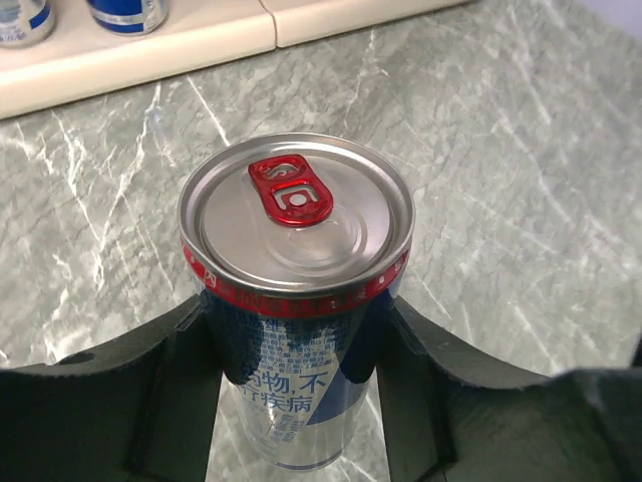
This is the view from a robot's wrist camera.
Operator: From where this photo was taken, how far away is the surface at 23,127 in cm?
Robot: Approximately 26.8 cm
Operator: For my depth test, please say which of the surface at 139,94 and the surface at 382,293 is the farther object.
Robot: The surface at 139,94
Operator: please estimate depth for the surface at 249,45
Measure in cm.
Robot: Approximately 31.1 cm
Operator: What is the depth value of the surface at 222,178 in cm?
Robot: Approximately 9.1 cm
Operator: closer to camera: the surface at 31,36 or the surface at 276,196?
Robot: The surface at 276,196
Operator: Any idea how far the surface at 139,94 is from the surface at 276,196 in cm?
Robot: Approximately 26.1 cm
